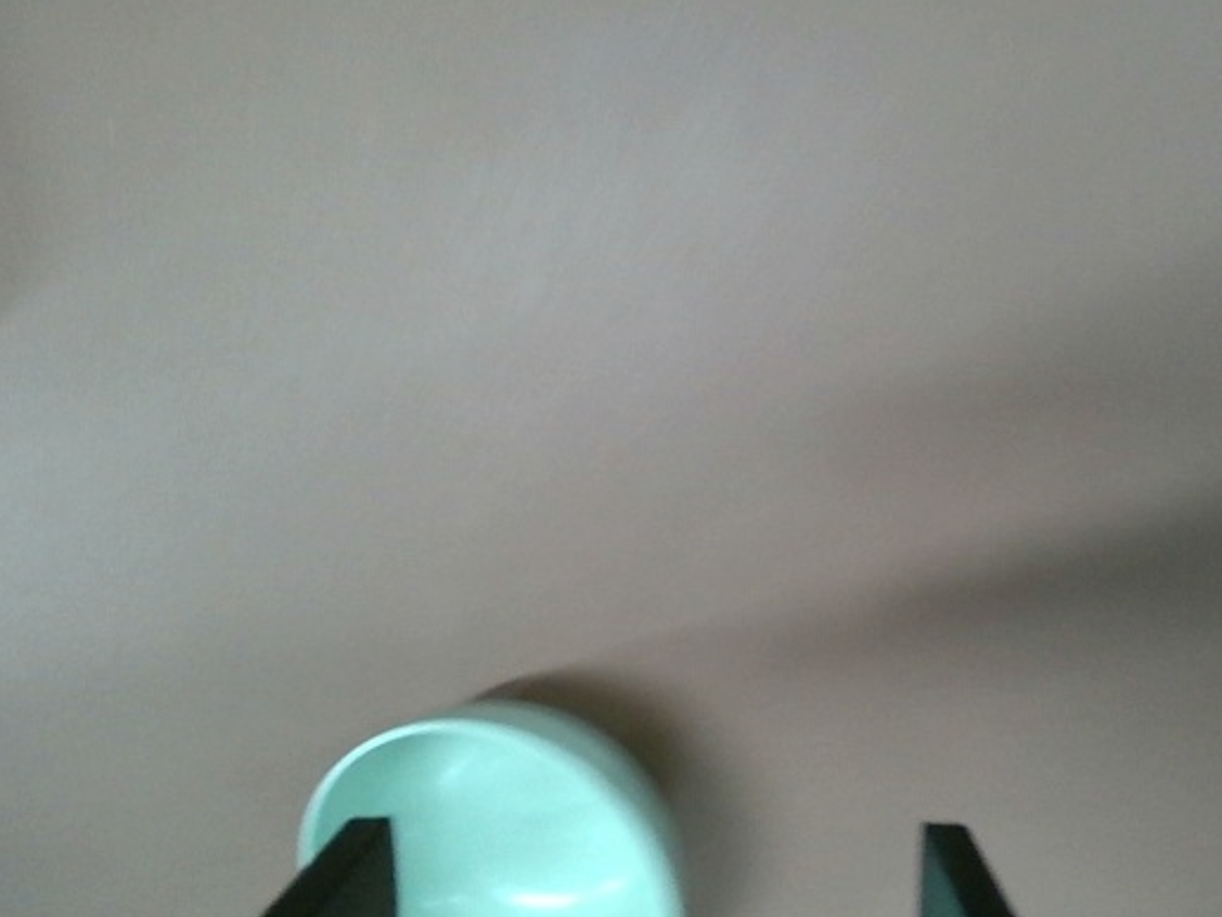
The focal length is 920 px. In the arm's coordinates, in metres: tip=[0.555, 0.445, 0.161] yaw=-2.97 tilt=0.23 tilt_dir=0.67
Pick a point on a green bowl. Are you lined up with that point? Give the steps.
Green bowl: at (498, 892)
Spot straight below the gripper: (788, 581)
Offset right in the picture ≈ -0.110 m
Offset up in the picture ≈ -0.127 m
Picture right, in the arm's axes = (cos(yaw), sin(yaw)) = (cos(-2.97), sin(-2.97)) = (-0.985, -0.171)
Picture up, in the arm's axes = (-sin(yaw), cos(yaw)) = (0.171, -0.985)
Move = offset right × picture right + offset up × picture up = -0.110 × (-0.985, -0.171) + (-0.127) × (0.171, -0.985) = (0.087, 0.144) m
Target = tip + move = (0.555, 0.445) + (0.087, 0.144) = (0.642, 0.589) m
Length of the move = √(0.087² + 0.144²) = 0.168 m
Lined up (within 0.02 m)? 0.168 ≥ 0.02, so no
